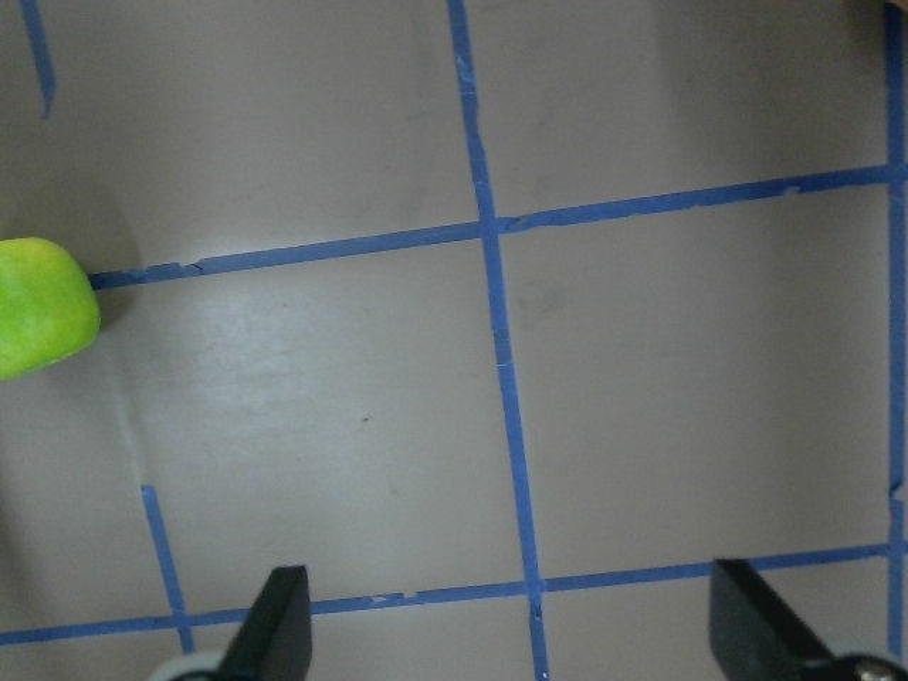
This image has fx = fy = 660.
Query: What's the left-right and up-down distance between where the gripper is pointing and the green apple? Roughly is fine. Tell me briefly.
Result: The offset is 232 mm left and 55 mm up.
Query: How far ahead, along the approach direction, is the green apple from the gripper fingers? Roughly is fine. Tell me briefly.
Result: 200 mm or so.
